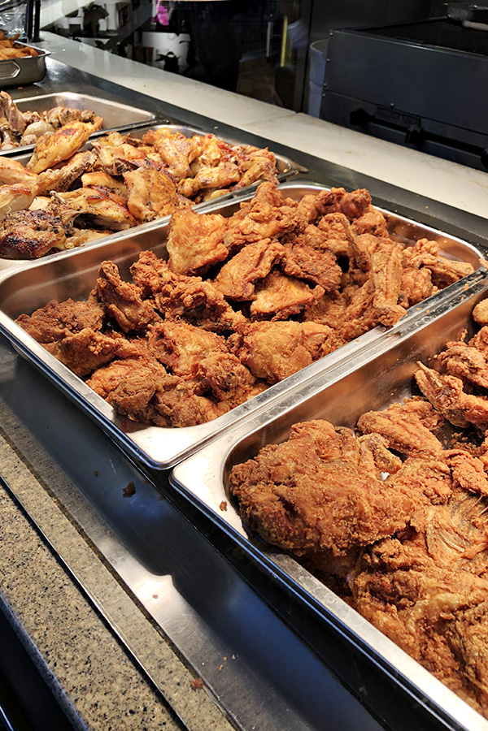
**Question:** Guess how far the fried chicken piece at (315, 494) is from the lens. Roughly is fine.
**Answer:** Around 52 centimeters.

**Question:** the depth at the roasted chicken piece at (96, 207)? Roughly is fine.
**Answer:** Around 89 centimeters.

**Question:** Please report the distance between the lens and point (191, 245). Roughly is fine.
**Answer:** Around 78 centimeters.

**Question:** Give the depth of point (484, 286) relative to the camera. Roughly is fine.
**Answer:** Around 76 centimeters.

**Question:** How far is point (147, 540) from me, looking through this camera? Roughly is fine.
**Answer:** Around 57 centimeters.

**Question:** What is the depth value of point (293, 346)? Roughly is fine.
**Answer:** Around 67 centimeters.

**Question:** what is distance between the fried chicken piece at (315, 494) and the roasted chicken piece at (96, 207)
Roughly is fine.
**Answer:** Around 52 centimeters.

